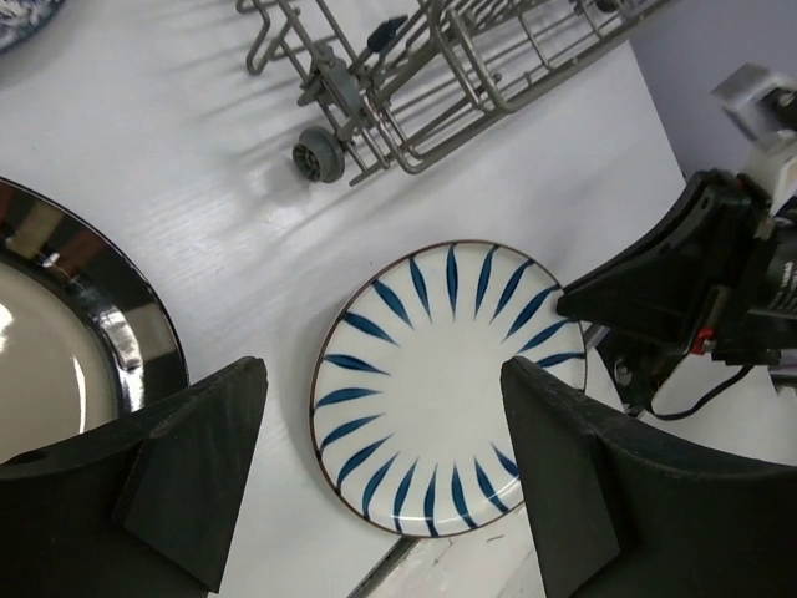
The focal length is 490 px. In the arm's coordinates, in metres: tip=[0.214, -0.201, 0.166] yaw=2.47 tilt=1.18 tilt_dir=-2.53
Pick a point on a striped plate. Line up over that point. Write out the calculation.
Striped plate: pixel (411, 435)
Going straight down, the gripper lands at: (236, 381)
Error right in the picture ≈ 0.122 m
Error up in the picture ≈ -0.035 m
Picture right, in the arm's axes = (cos(yaw), sin(yaw)) = (cos(2.47), sin(2.47)) = (-0.783, 0.622)
Picture up, in the arm's axes = (-sin(yaw), cos(yaw)) = (-0.622, -0.783)
Move = error right × picture right + error up × picture up = 0.122 × (-0.783, 0.622) + (-0.035) × (-0.622, -0.783) = (-0.074, 0.103) m
Goal = tip + move = (0.214, -0.201) + (-0.074, 0.103) = (0.140, -0.098) m
Distance to move = √((-0.074)² + 0.103²) = 0.127 m
Lined up before moving (within 0.02 m)? 0.127 ≥ 0.02, so no
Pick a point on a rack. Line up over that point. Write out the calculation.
Rack: pixel (536, 46)
Going straight down, the gripper lands at: (236, 381)
Error right in the picture ≈ 0.258 m
Error up in the picture ≈ 0.324 m
Picture right, in the arm's axes = (cos(yaw), sin(yaw)) = (cos(2.47), sin(2.47)) = (-0.783, 0.622)
Picture up, in the arm's axes = (-sin(yaw), cos(yaw)) = (-0.622, -0.783)
Move = error right × picture right + error up × picture up = 0.258 × (-0.783, 0.622) + 0.324 × (-0.622, -0.783) = (-0.404, -0.093) m
Goal = tip + move = (0.214, -0.201) + (-0.404, -0.093) = (-0.190, -0.294) m
Distance to move = √((-0.404)² + (-0.093)²) = 0.415 m
Lined up before moving (within 0.02 m)? 0.415 ≥ 0.02, so no
